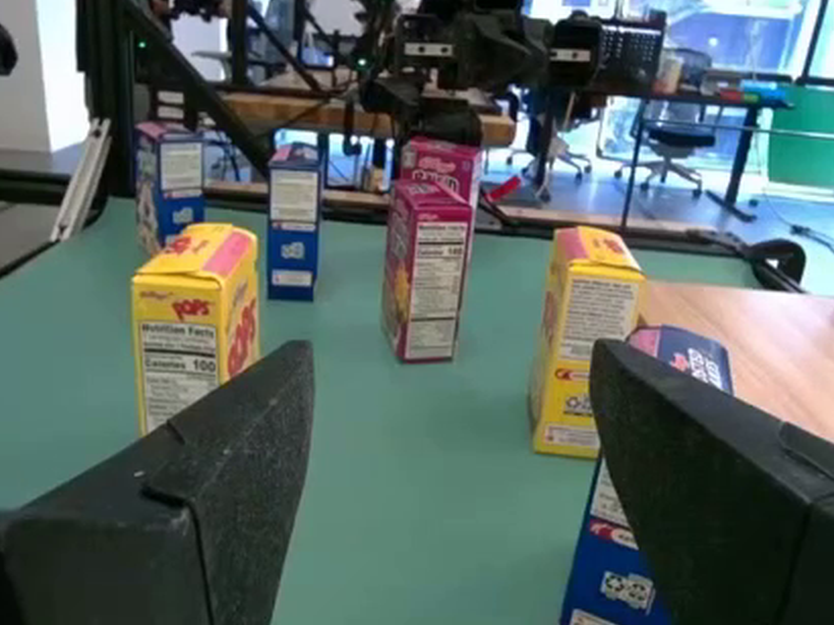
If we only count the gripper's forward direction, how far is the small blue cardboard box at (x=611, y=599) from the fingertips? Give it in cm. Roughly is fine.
9 cm
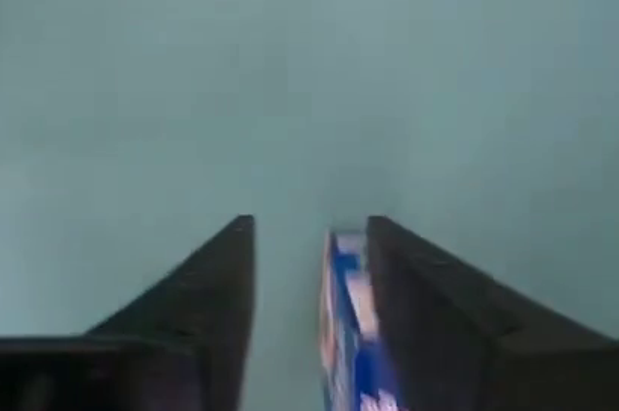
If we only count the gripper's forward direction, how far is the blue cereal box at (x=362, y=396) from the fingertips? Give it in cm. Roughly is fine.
3 cm
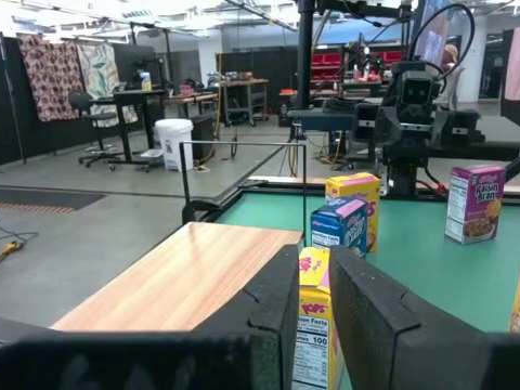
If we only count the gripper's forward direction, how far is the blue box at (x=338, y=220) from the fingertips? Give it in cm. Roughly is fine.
26 cm
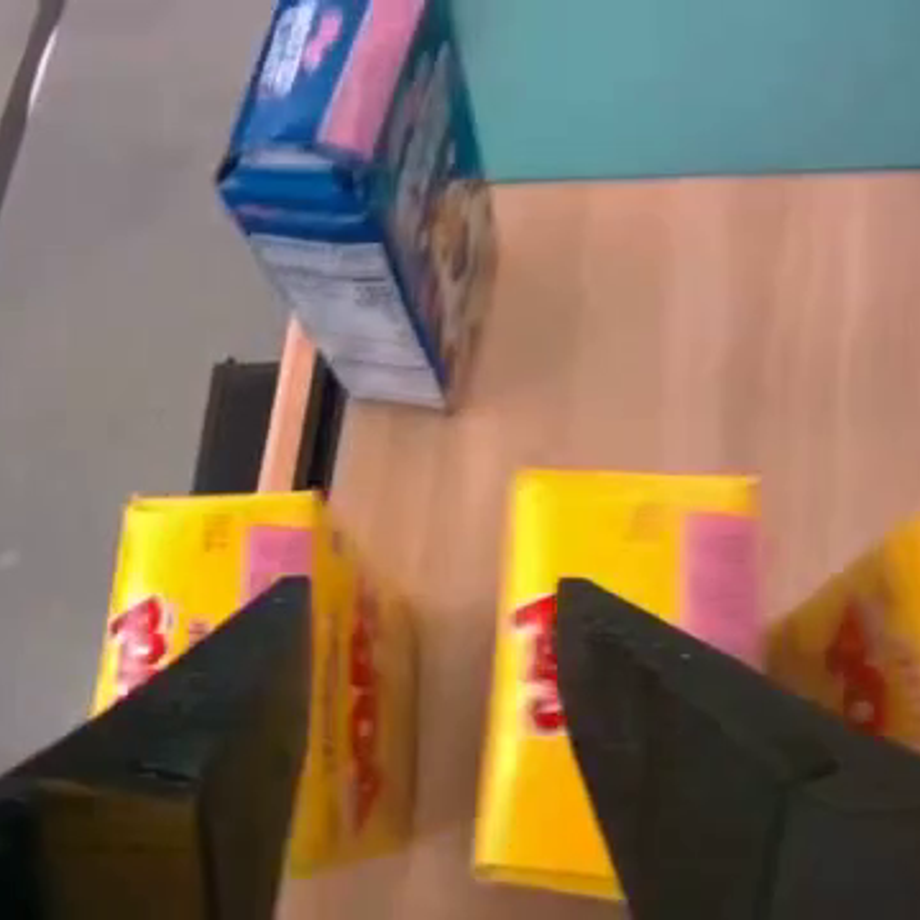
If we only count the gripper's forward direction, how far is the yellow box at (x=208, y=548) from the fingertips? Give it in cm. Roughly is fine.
5 cm
